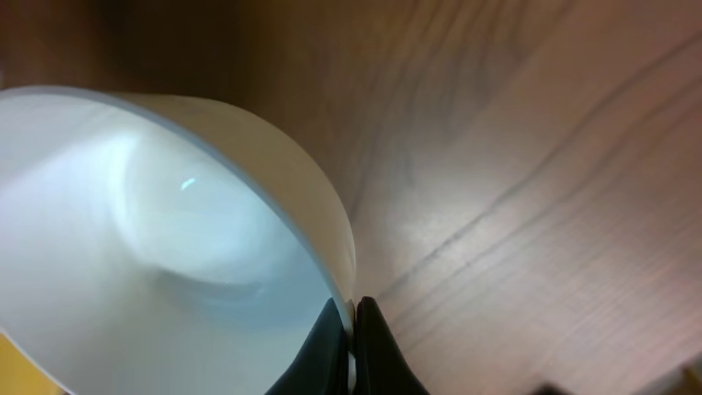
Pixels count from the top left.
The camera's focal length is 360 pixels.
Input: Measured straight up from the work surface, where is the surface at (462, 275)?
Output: Relative to the work surface, the height of the surface at (462, 275) is 0.0 centimeters.
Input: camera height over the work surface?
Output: The lens's height over the work surface is 18.5 centimeters.
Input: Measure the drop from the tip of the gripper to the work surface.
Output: The fingertips are 11.6 centimeters off the work surface.
